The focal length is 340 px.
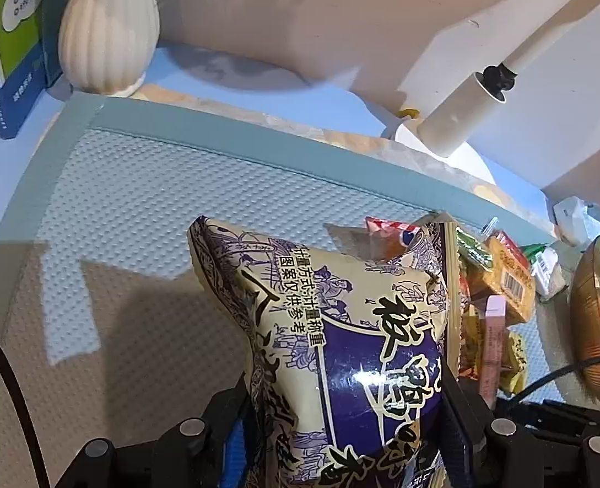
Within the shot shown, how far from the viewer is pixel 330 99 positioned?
35.5 cm

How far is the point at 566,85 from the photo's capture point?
11.25 inches

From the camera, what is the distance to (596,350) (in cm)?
25.1

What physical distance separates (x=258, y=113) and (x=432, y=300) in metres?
0.26

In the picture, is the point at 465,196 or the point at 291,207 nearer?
the point at 291,207

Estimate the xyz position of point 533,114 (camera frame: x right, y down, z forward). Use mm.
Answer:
(296, -178, 341)

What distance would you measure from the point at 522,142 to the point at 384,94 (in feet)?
0.70

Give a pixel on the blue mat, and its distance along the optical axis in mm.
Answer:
(130, 225), 207 mm

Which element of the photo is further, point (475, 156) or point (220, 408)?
point (475, 156)

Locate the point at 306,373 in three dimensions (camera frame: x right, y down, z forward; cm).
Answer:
(0.1, 3.0, 7.6)

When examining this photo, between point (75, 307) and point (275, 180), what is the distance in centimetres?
17.3

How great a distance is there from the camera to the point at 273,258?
0.09 m

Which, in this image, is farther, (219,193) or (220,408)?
(219,193)

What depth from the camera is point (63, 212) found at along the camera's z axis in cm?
19.2

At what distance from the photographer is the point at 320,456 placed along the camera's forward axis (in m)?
0.07

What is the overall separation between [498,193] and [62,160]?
0.45 m

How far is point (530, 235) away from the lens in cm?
33.7

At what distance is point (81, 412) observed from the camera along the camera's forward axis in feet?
0.48

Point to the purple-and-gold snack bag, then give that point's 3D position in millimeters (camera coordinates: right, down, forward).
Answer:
(340, 369), at (10, 31, 79)
